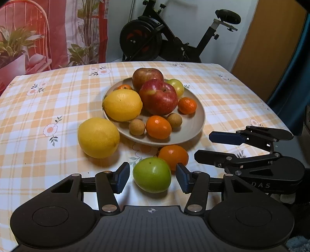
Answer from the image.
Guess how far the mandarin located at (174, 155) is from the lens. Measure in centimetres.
19.1 centimetres
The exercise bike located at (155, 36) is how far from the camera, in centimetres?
109.8 centimetres
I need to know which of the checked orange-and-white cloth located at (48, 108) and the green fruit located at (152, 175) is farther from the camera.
the checked orange-and-white cloth
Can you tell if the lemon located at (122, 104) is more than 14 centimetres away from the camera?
yes
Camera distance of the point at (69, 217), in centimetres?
4.8 centimetres
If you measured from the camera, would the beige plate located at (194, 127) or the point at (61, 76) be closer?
the beige plate located at (194, 127)
